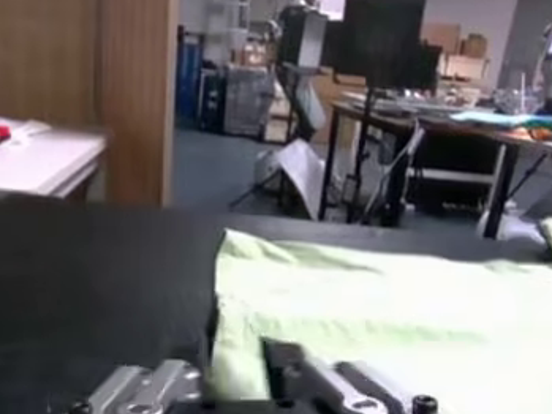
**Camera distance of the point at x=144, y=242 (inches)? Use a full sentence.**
From where the picture was taken, the point at x=144, y=242 is about 17.9 in away.

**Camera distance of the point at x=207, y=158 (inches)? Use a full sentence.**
From where the picture was taken, the point at x=207, y=158 is about 191.7 in away.

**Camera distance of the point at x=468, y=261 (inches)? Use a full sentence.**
From where the picture was taken, the point at x=468, y=261 is about 20.6 in away.

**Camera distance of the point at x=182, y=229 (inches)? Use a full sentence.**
From where the picture was taken, the point at x=182, y=229 is about 19.7 in away.

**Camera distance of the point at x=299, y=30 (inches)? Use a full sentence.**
From where the picture was taken, the point at x=299, y=30 is about 116.2 in away.

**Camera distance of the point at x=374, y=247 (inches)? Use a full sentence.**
From where the picture was taken, the point at x=374, y=247 is about 20.8 in away.

